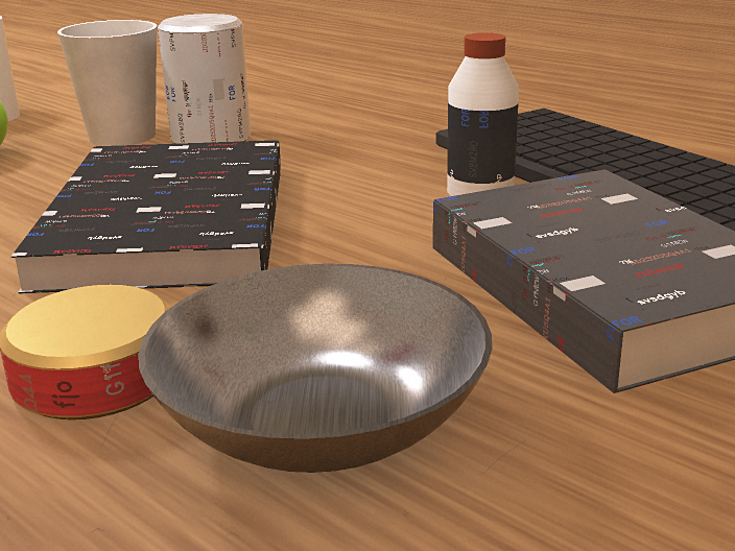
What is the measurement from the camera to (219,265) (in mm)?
573

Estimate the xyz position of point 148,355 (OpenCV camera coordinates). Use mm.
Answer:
(-98, 36, 414)

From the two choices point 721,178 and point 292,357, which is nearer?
point 292,357

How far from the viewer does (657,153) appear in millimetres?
739

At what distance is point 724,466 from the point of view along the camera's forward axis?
40.1 cm

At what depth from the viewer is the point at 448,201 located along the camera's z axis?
1.974 feet

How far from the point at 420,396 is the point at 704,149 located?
0.478 meters

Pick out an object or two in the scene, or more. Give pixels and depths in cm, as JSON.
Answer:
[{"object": "can", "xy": [79, 351], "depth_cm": 43.5}, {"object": "bottle", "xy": [481, 118], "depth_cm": 66.9}, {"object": "cup", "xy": [114, 78], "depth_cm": 81.5}, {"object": "book", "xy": [618, 274], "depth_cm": 49.6}]

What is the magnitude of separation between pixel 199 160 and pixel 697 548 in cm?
49.0

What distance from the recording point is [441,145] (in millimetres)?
821

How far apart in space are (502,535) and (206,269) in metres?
0.280

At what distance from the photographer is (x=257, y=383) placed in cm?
46.2

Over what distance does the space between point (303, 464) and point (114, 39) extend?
548mm

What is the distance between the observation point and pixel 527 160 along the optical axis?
2.434 feet

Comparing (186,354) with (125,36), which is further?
(125,36)

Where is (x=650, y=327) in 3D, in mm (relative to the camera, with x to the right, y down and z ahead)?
(138, 25, 450)

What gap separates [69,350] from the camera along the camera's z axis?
17.18 inches
